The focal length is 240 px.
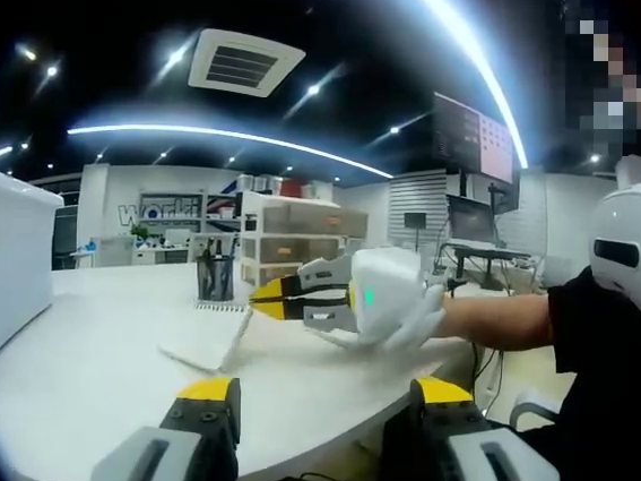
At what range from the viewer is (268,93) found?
2235 millimetres

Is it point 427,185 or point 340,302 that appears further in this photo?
point 427,185

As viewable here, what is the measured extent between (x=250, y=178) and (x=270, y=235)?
495.3 cm

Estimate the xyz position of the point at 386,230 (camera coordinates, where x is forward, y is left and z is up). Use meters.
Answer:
(5.602, -1.571, 0.261)

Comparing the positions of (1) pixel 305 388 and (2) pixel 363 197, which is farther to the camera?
(2) pixel 363 197

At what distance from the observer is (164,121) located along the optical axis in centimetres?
284.1

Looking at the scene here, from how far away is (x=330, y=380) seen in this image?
20.9 centimetres

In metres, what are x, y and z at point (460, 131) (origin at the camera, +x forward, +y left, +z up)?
(0.885, -0.636, 0.522)

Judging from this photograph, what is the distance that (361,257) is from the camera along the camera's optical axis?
184 millimetres

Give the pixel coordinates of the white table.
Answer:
(84, 376)

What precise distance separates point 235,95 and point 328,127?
1.616 metres

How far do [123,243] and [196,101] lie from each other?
2.130m

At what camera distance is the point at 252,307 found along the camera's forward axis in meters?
0.267

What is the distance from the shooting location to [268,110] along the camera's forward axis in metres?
3.069

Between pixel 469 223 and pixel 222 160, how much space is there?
16.896 ft

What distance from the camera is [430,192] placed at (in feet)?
15.895

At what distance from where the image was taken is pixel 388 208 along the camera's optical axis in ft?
18.362

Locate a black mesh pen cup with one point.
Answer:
(216,281)

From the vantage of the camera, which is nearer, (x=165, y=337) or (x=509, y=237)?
(x=165, y=337)

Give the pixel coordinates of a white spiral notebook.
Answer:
(206,337)
